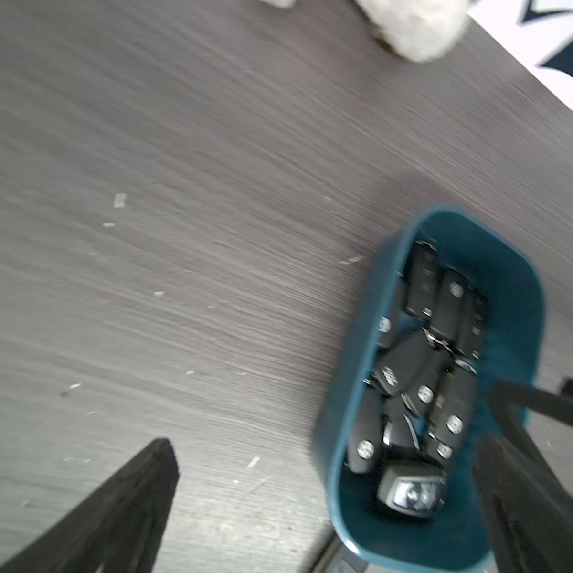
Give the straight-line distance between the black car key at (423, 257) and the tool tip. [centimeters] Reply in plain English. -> The gap from the gripper tips to the black car key at (423, 257) is around 23.6 cm.
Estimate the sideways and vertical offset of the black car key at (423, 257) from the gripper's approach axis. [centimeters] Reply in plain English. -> The alignment correction needed for the black car key at (423, 257) in the gripper's own frame is 9.8 cm right and 3.2 cm down.
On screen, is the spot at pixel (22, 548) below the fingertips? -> Yes.
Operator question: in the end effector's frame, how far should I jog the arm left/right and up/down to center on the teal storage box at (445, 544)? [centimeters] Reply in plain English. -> The alignment correction needed for the teal storage box at (445, 544) in the tool frame is 10.0 cm right and 20.5 cm down.
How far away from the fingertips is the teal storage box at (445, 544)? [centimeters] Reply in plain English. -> From the fingertips, the distance to the teal storage box comes to 24.0 cm.
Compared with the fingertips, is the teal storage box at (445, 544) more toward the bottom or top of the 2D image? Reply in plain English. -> The teal storage box at (445, 544) is nearer the bottom of the 2D image than the fingertips.
